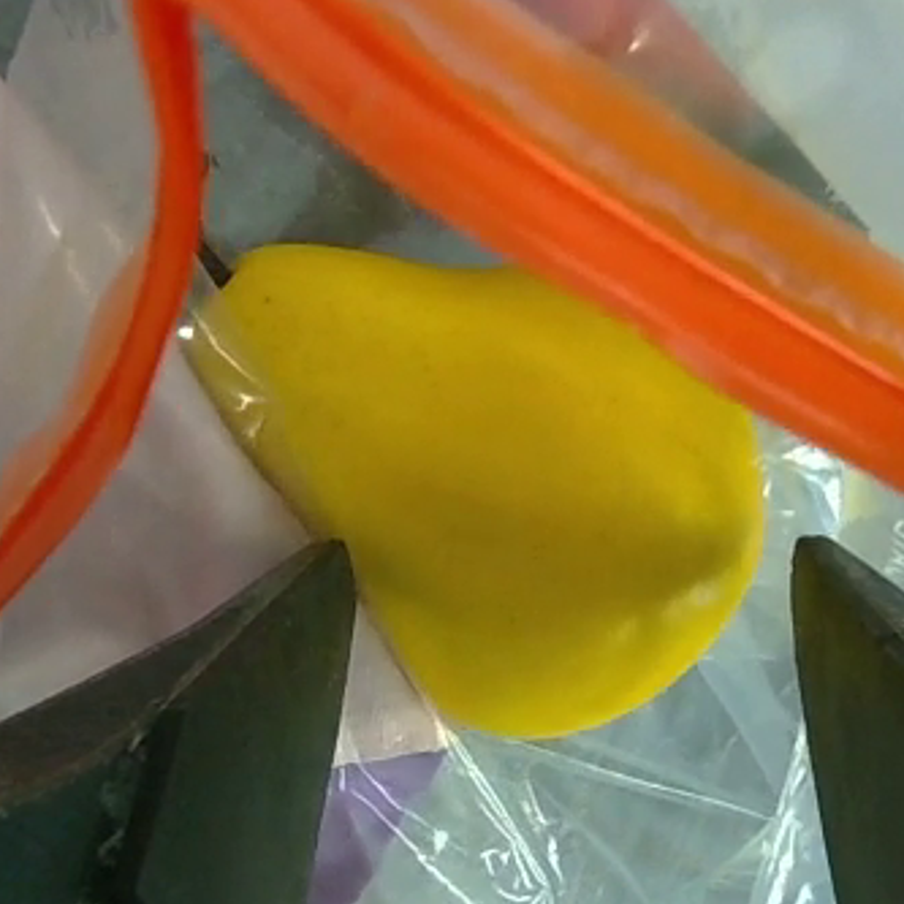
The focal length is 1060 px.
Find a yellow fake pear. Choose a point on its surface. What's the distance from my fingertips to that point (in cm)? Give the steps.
Where the fingertips would meet: pixel (567, 561), depth ~ 14.9 cm
Yellow fake pear: pixel (541, 495), depth ~ 15.0 cm
Ahead = object depth - fingertip depth = 15.0 - 14.9 = 0.1 cm
Right of the fingertips ~ -0.4 cm
Down from the fingertips ~ -0.9 cm
Straight-line distance = sqrt(ahead**2 + right**2 + down**2) = sqrt(0.1**2 + (-0.4)**2 + (-0.9)**2) = 1.0 cm
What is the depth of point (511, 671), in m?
0.155
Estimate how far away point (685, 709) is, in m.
0.271
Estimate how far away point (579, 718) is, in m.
0.156
